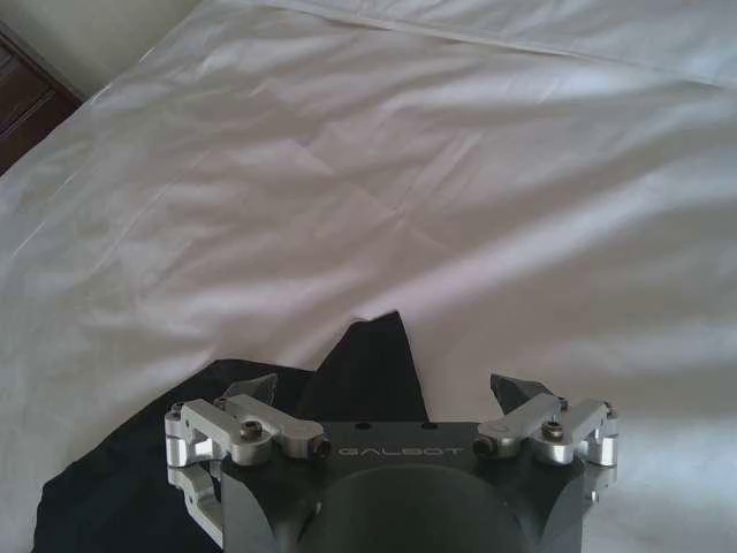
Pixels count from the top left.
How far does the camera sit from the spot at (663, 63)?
It's about 31.8cm away.
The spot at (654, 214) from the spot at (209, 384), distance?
That's roughly 35.6cm.
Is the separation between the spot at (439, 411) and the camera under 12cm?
no
